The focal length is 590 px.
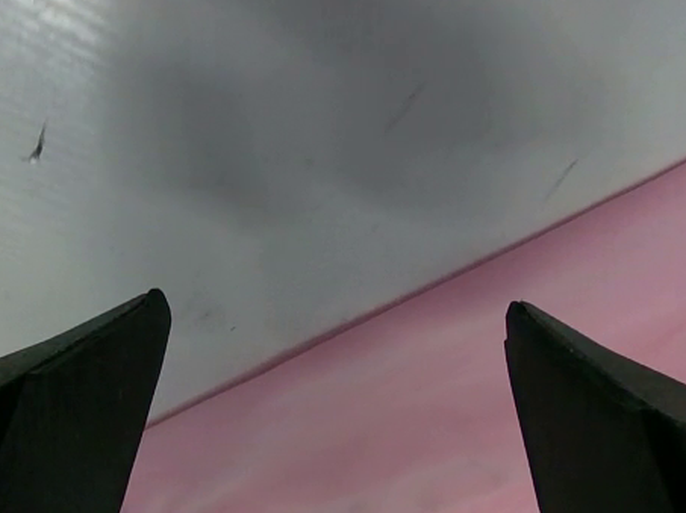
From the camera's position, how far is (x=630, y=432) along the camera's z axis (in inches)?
3.16

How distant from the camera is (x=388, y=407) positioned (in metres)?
0.264

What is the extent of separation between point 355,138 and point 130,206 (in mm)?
72

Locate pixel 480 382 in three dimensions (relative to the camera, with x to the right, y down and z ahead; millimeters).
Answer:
(61, 56, 263)

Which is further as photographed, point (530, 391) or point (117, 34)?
point (117, 34)

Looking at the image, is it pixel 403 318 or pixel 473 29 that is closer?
pixel 473 29

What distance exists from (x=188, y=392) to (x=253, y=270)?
0.067 metres

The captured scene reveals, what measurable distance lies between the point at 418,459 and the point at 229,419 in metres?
0.099

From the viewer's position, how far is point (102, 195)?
0.180 metres

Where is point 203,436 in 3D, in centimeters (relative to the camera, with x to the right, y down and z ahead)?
(-6.0, 7.7, 25.8)

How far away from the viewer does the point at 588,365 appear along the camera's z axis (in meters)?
0.099

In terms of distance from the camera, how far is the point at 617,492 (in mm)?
85

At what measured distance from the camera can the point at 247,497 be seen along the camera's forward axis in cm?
29.2

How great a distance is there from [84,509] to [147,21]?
0.114 meters

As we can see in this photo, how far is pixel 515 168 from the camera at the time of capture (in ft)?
0.642

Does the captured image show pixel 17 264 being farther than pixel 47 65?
Yes

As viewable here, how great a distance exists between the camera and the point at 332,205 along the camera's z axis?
194mm

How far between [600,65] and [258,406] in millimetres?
182

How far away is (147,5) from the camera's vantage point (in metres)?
0.149

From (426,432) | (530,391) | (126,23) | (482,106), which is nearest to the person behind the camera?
(530,391)

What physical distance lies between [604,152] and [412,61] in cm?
7.7

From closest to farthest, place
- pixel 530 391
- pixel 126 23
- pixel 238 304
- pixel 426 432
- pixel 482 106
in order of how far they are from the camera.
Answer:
pixel 530 391 → pixel 126 23 → pixel 482 106 → pixel 238 304 → pixel 426 432

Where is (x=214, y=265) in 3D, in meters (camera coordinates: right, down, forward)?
(-0.043, 0.003, 0.202)
